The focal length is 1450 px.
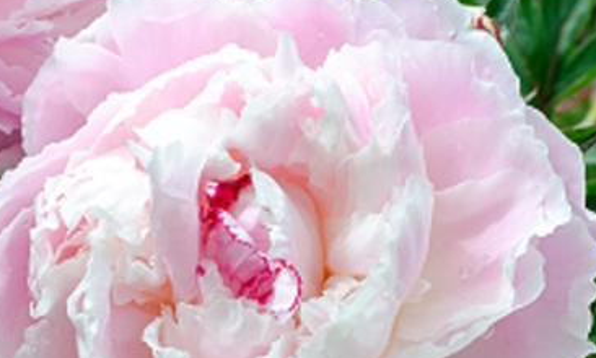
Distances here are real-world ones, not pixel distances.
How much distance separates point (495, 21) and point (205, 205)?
0.14 m

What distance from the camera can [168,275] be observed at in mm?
369

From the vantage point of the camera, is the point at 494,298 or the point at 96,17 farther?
the point at 96,17

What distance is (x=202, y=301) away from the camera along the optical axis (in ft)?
1.21

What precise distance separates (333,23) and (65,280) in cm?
10

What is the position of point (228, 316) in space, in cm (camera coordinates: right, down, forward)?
(-2, 3, 36)

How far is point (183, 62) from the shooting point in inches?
15.7

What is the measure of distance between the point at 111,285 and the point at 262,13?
88mm

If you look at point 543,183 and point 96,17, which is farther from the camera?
point 96,17

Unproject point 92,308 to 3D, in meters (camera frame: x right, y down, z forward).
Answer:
(-0.05, 0.03, 0.36)

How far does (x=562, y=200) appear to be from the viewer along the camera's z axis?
0.37 meters

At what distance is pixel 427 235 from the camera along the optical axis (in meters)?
0.36

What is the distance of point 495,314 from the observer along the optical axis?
354 mm

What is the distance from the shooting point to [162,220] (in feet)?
1.17

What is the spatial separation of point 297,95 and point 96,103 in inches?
2.2

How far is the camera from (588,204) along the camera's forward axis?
24.6 inches

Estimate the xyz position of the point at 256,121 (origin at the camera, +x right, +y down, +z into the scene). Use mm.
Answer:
(-10, -15, 370)

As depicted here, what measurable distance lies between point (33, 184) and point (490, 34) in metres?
0.13

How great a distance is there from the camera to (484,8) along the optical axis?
0.45 meters

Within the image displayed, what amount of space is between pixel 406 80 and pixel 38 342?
0.38ft
